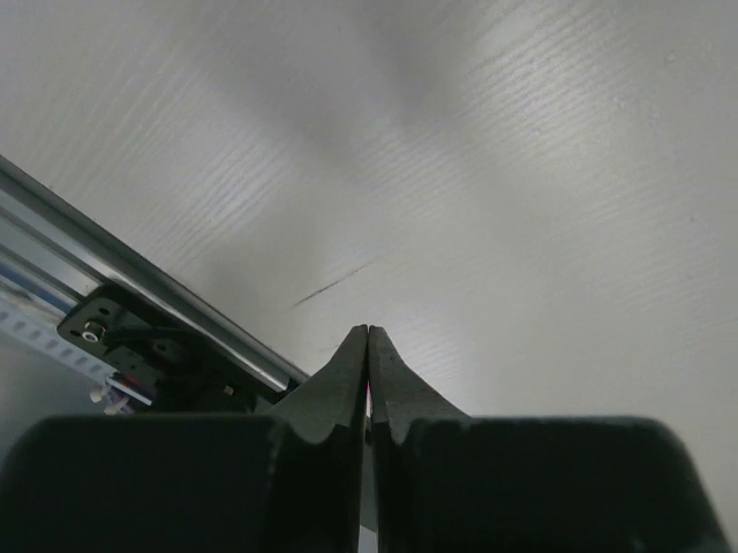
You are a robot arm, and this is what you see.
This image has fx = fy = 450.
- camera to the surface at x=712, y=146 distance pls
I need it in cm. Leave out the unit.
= 15.5
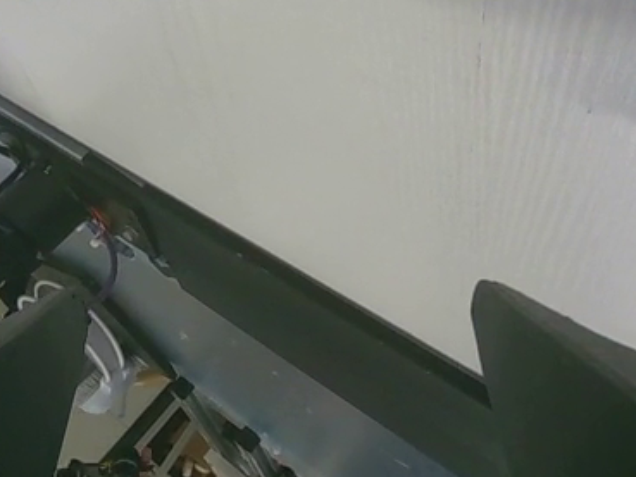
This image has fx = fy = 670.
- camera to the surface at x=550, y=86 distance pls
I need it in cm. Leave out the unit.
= 18.8
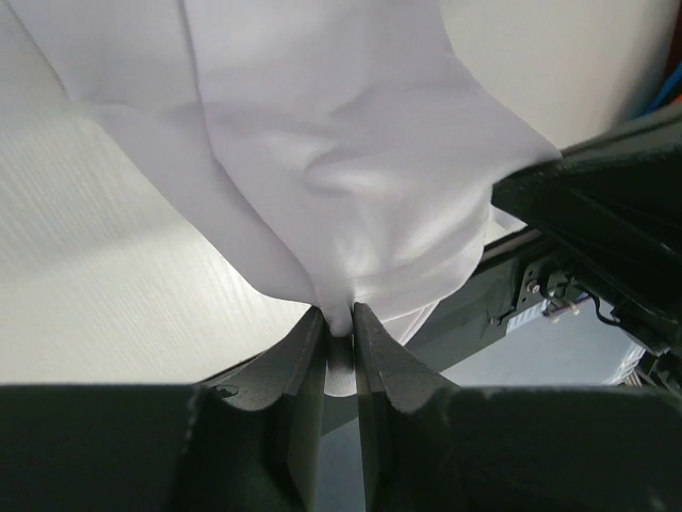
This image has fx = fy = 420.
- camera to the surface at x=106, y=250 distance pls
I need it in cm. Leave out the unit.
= 22.2
